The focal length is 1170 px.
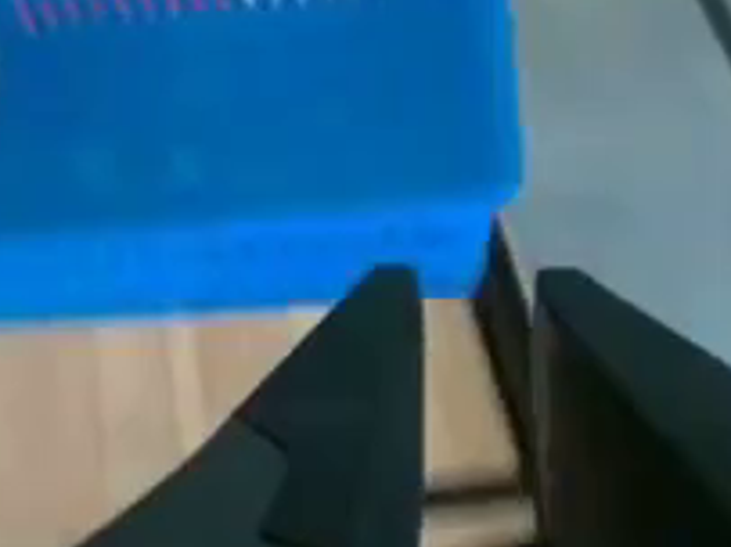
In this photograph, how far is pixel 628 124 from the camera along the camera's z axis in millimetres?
2018

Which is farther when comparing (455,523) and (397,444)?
(455,523)

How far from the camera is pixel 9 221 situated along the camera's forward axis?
0.908 feet

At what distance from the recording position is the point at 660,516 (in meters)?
0.077

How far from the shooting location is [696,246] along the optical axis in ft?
6.317

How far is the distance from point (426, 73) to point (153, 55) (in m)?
0.074

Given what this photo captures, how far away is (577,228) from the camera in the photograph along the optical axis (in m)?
1.848

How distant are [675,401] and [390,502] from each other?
2.0 cm

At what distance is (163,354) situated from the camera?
0.518 m

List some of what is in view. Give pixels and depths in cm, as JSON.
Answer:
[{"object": "held basket", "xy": [185, 84], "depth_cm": 29.8}]

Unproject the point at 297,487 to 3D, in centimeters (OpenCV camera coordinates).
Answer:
(-0.4, 1.2, 6.8)

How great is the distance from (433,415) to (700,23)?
190.1 cm

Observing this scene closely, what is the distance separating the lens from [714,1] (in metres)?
2.275

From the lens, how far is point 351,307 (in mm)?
96

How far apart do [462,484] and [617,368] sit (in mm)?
457

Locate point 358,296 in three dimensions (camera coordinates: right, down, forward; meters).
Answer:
(-0.001, 0.002, 0.098)

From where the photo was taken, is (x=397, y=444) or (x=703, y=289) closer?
(x=397, y=444)

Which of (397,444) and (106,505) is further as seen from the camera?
(106,505)
